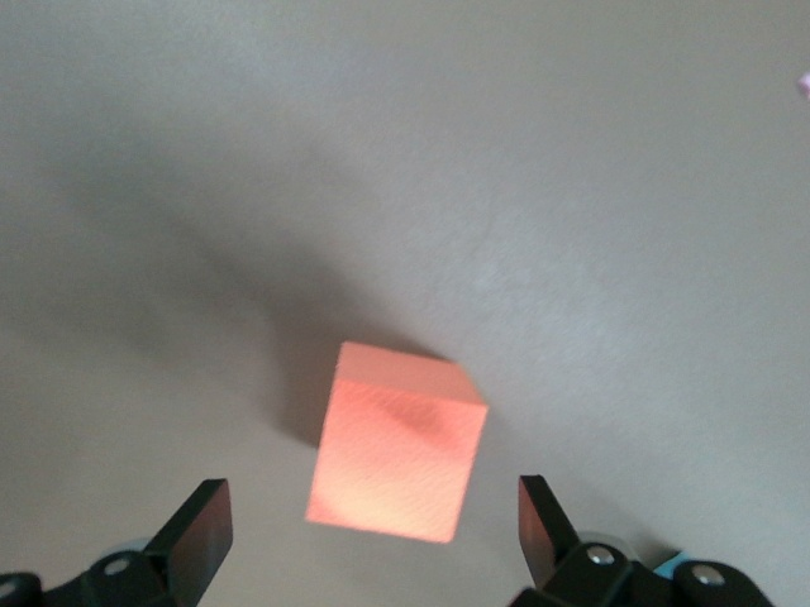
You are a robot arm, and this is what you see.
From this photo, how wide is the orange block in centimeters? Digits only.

5.9

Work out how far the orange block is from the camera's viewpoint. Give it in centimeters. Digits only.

18.6

